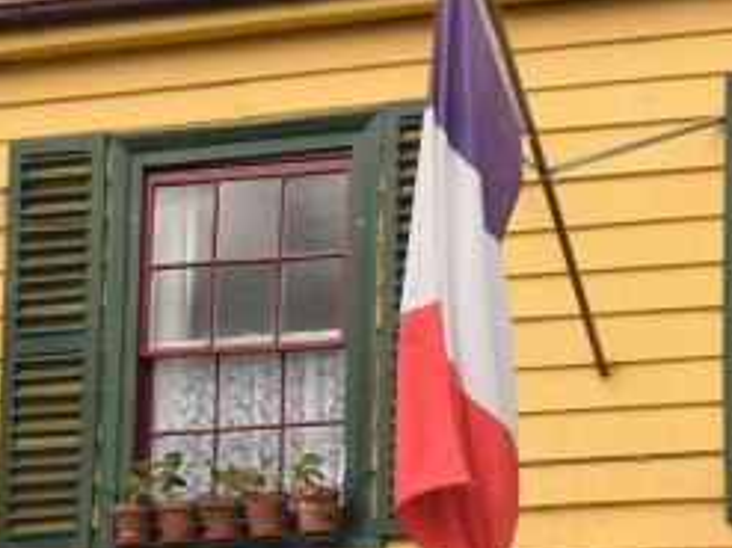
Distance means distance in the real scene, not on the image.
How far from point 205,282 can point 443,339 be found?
2678 millimetres

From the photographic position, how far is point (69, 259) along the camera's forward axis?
18006 mm

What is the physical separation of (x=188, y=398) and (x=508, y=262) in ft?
4.94

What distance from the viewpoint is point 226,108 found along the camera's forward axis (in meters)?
17.9

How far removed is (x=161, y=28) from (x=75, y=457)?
71.3 inches

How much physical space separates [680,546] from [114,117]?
10.5ft

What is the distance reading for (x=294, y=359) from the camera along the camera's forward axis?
57.6 ft

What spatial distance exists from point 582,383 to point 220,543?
63.1 inches

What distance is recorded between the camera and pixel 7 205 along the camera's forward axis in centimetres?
1822

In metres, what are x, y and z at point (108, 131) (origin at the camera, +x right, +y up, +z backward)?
(-1.07, 0.59, -18.08)

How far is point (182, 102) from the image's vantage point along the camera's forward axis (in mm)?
17969

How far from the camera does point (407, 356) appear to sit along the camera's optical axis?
15.4 metres

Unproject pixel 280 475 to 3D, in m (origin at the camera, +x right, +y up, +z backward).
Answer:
(-0.34, -0.81, -17.40)

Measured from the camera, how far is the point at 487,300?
15386mm

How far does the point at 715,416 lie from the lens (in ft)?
54.7

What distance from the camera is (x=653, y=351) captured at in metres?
16.9

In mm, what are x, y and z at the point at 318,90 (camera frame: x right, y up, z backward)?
(-193, 750, -17735)

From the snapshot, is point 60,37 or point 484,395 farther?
point 60,37

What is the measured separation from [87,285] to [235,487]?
3.82 feet
